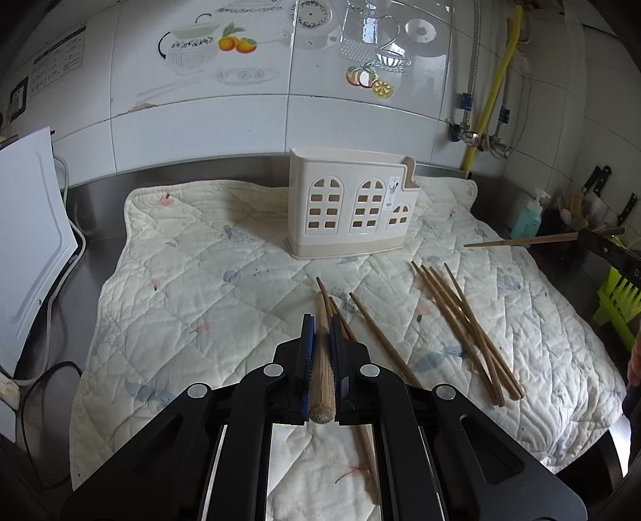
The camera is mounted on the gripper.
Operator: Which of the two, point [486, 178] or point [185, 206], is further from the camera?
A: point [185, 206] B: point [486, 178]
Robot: B
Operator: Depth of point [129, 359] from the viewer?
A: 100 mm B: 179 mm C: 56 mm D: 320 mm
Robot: B
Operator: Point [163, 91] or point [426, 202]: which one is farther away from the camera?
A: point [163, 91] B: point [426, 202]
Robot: B
